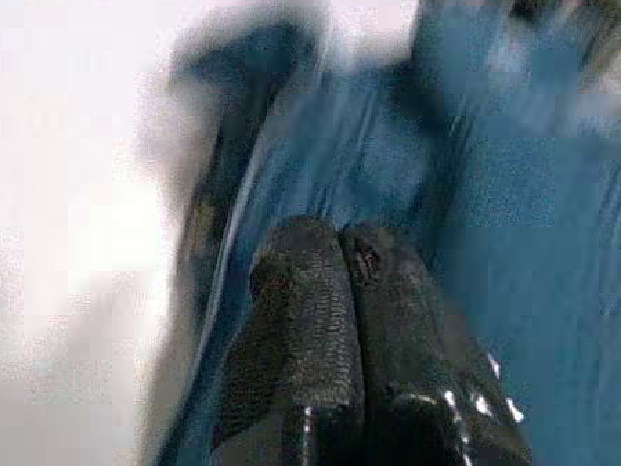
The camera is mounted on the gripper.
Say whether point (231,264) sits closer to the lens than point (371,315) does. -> no
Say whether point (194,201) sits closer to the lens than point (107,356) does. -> no
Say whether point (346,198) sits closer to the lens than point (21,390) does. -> no
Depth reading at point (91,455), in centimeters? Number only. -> 12.2
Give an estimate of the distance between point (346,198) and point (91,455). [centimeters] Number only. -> 8.5
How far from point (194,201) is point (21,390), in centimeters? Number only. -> 7.3
